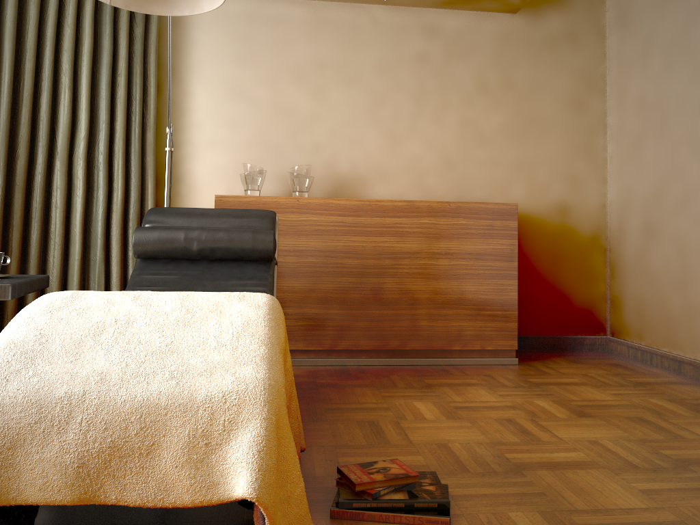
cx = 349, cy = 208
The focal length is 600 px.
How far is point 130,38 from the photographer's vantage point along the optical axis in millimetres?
3343

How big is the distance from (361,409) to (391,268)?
103cm

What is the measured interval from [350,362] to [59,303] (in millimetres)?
2037

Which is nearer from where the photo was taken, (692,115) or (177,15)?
(177,15)

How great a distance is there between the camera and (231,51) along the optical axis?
3.69m

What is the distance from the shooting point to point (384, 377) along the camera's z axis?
297 cm

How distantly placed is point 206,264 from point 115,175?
3.46ft

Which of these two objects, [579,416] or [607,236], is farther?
[607,236]

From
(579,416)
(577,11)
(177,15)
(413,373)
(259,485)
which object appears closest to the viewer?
(259,485)

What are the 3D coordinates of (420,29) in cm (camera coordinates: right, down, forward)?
(45, -114, 384)

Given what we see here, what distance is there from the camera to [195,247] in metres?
2.42

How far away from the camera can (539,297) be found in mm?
3835

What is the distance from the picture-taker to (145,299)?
147 cm

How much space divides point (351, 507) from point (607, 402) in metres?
1.58

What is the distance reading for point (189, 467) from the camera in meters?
1.07

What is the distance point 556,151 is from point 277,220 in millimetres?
2085

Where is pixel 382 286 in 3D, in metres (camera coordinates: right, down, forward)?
(0.18, 0.43, 3.27)

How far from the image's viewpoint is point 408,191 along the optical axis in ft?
12.4

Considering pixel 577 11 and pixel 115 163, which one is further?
pixel 577 11

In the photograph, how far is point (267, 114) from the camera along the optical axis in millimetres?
3697

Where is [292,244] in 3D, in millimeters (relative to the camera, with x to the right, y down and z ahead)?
(-305, 194, 3230)

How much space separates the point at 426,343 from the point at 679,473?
5.33 feet

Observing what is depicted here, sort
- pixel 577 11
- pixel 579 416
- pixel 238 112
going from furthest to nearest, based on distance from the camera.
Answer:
pixel 577 11 → pixel 238 112 → pixel 579 416
